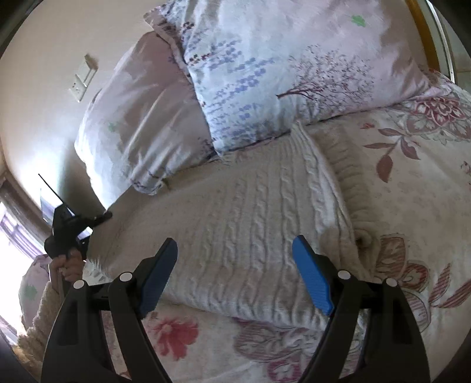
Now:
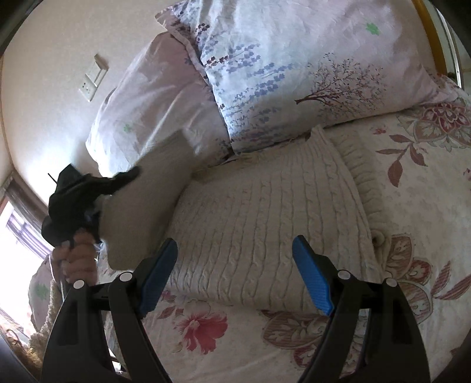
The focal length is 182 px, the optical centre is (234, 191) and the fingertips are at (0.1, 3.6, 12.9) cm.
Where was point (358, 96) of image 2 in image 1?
[344, 89]
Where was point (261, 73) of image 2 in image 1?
[242, 69]
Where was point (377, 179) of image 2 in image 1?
[364, 175]
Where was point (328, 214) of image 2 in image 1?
[306, 213]
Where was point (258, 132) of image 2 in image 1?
[238, 130]
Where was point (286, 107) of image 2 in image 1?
[267, 102]
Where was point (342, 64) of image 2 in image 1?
[326, 56]
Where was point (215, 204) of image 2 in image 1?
[189, 204]
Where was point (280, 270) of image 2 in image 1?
[251, 275]
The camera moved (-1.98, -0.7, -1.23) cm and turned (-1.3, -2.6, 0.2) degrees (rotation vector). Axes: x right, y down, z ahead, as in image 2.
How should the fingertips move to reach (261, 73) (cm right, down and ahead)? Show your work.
In image 1: (242, 69)
Lens distortion: too large to triangulate
Estimated depth ~ 22.9 cm
Right of the camera ~ 4.0 cm
Down from the camera ~ -17.7 cm
Offset = (right, down, depth) - fingertips = (4.0, -17.7, 22.9) - (0.1, 3.6, 12.9) = (3.9, -21.3, 10.0) cm
If I closed now, would that point be between the fingertips? no
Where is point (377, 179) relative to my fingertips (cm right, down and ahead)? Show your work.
In image 1: (364, 175)
Lens distortion: too large to triangulate
Estimated depth ~ 15.1 cm
Right of the camera ~ 15.4 cm
Down from the camera ~ -1.3 cm
Offset = (right, down, depth) - fingertips = (15.4, -1.3, 15.1) - (0.1, 3.6, 12.9) = (15.3, -4.9, 2.2) cm
If I closed now, would that point be between the fingertips? no
